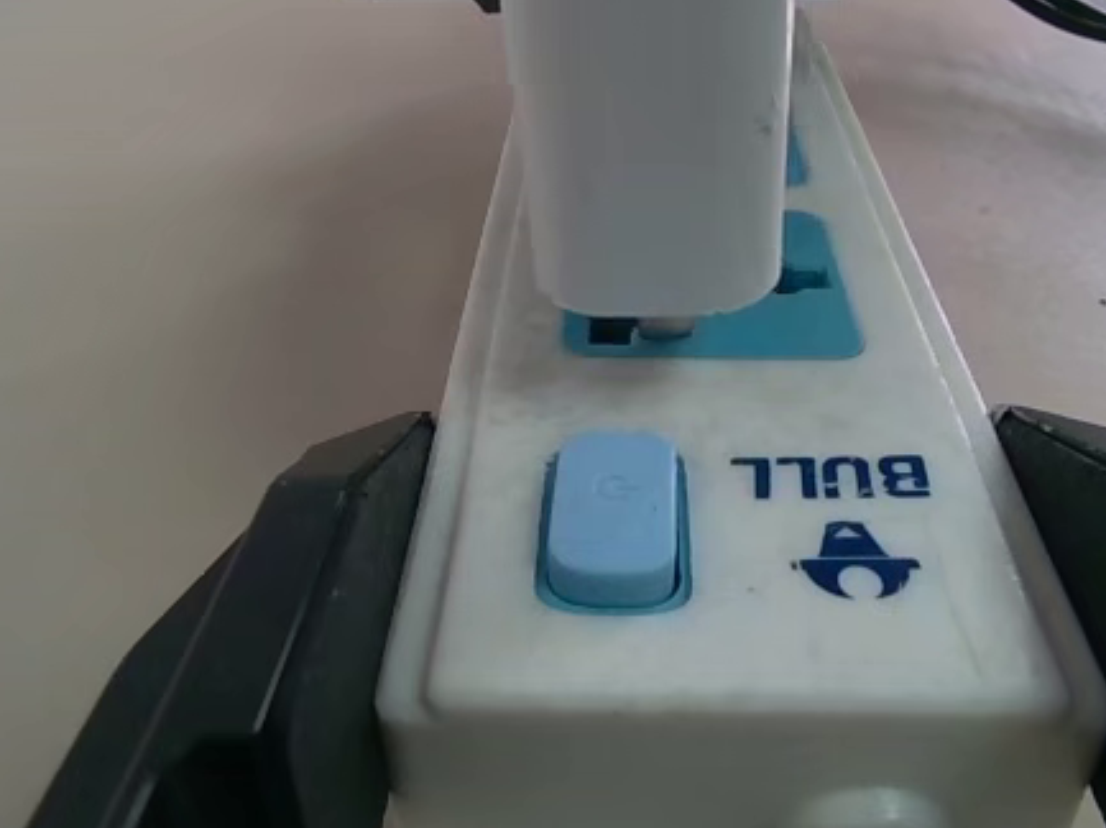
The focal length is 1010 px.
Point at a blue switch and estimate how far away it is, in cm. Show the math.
Position in the image: (609, 520)
Endpoints: (545, 522), (683, 522)
Size in pixels = 683 - 545 = 138 px
True size: about 1.2 cm
Distance from the camera = focal length * true size / size in pixels = 1010 * 1.2 / 138 = 8.8 cm
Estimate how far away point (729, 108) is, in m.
0.08
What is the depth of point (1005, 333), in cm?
17.9
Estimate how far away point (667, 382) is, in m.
0.10
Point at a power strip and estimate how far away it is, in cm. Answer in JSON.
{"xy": [726, 624], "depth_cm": 8.0}
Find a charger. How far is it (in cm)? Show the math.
Position in the image: (652, 11)
Endpoints: (507, 38), (793, 38)
Size in pixels = 793 - 507 = 286 px
True size: about 2.2 cm
Distance from the camera = focal length * true size / size in pixels = 1010 * 2.2 / 286 = 7.8 cm
